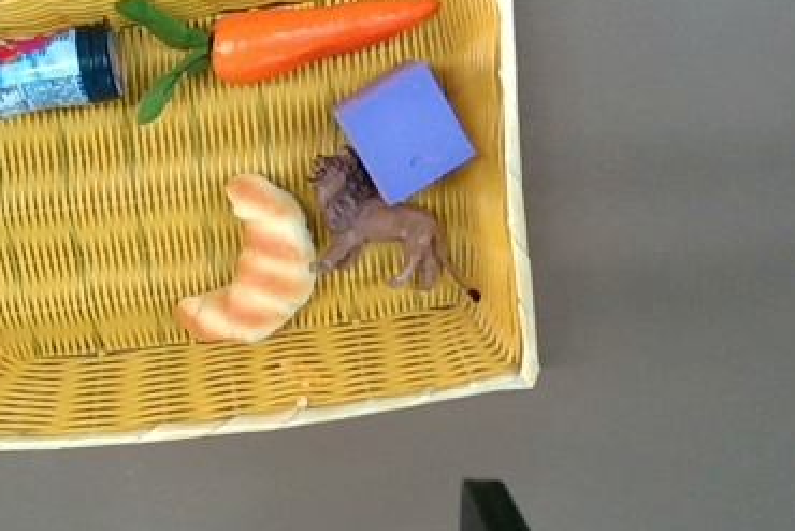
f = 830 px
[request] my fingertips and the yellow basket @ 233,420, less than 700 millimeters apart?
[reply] yes
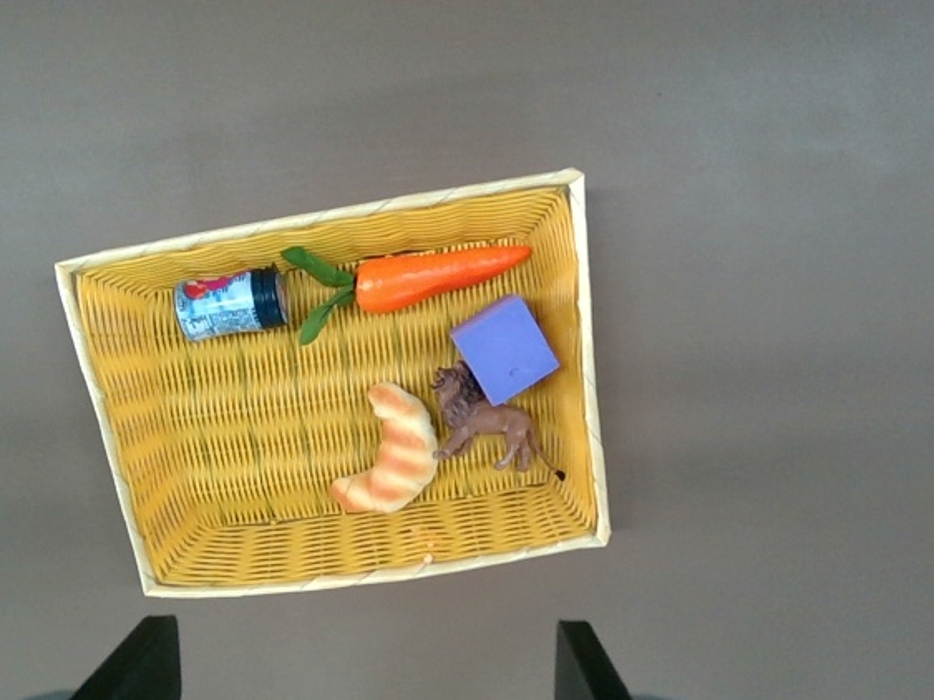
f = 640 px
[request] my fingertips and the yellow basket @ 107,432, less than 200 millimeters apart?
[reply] no
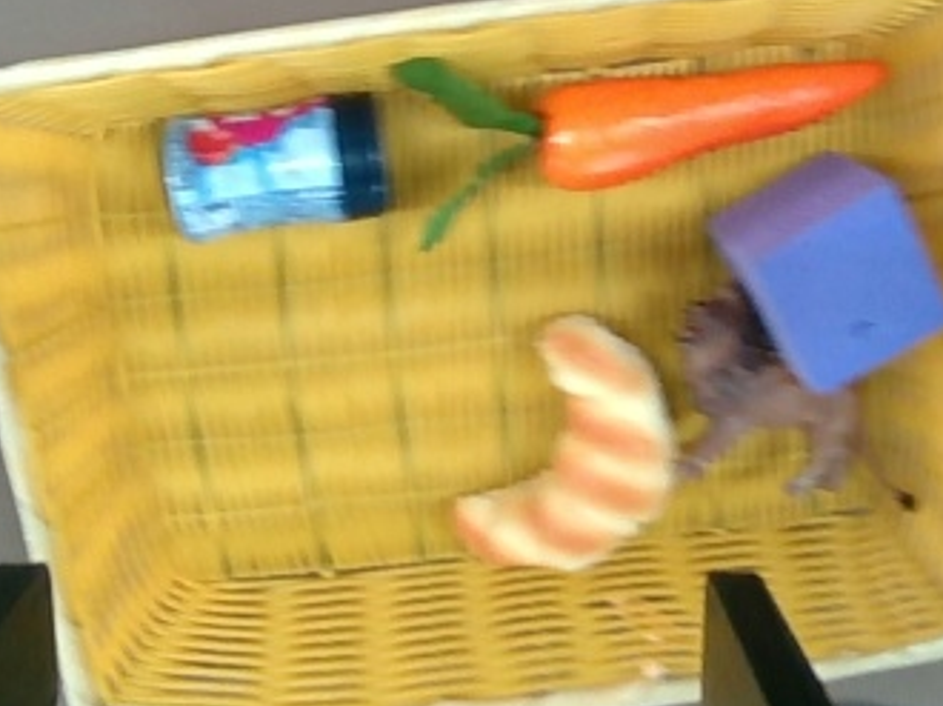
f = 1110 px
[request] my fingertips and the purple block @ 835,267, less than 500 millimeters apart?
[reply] yes
